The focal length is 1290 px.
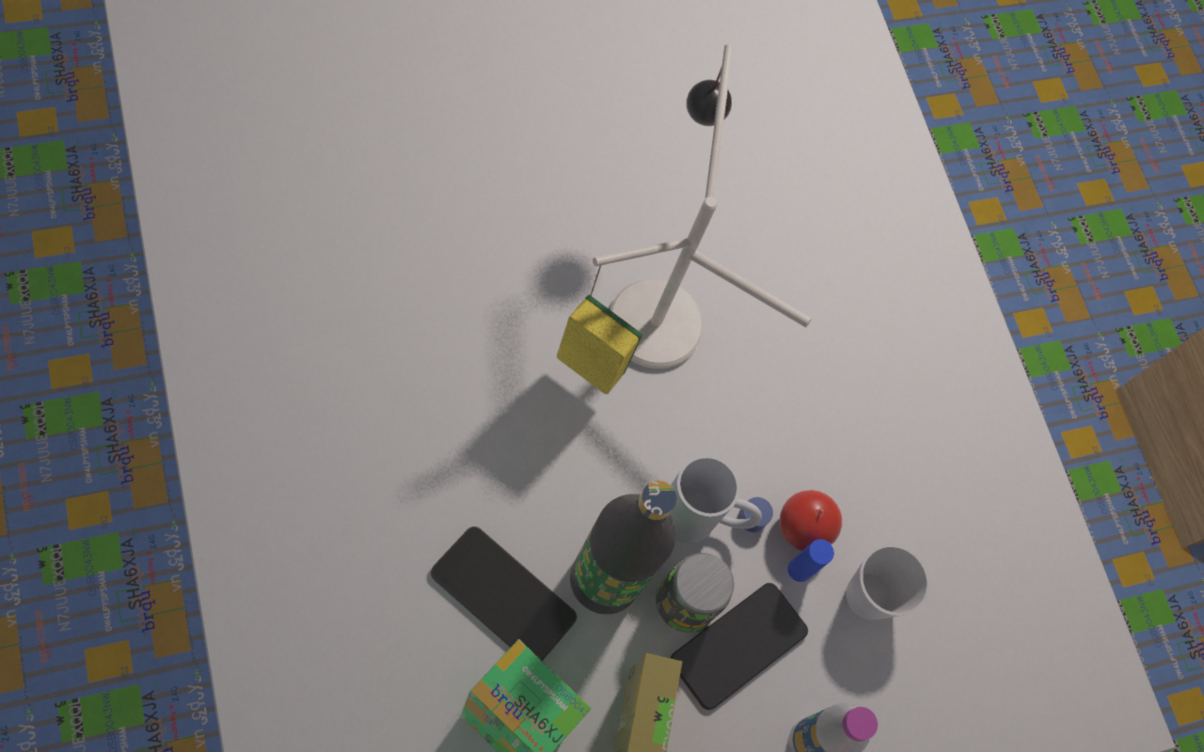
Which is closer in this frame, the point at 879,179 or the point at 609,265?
the point at 609,265

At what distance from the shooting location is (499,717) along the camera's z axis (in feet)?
3.740

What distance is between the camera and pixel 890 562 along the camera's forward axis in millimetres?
1384

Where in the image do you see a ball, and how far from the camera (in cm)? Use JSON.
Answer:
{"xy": [705, 102], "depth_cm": 132.3}

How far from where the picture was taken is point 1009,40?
9.311 feet

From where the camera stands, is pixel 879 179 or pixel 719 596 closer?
pixel 719 596

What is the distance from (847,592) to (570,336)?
41.1cm

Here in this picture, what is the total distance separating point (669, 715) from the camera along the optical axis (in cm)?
124.1

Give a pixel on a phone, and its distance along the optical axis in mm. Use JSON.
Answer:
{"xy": [503, 593], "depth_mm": 1343}

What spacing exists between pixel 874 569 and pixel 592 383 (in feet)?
1.203

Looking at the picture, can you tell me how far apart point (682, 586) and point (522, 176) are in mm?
544

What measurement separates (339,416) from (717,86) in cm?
53.1

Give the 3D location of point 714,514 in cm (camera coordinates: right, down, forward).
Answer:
(11.3, 14.0, 130.6)

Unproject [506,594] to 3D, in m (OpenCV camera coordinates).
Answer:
(-0.099, 0.227, 1.344)

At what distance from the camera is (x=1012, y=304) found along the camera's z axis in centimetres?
258.5

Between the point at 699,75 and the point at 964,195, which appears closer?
the point at 699,75

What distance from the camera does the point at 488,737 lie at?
1.262 m

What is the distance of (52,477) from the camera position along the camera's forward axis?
2.172m

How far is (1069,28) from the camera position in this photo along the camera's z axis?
287.7 centimetres
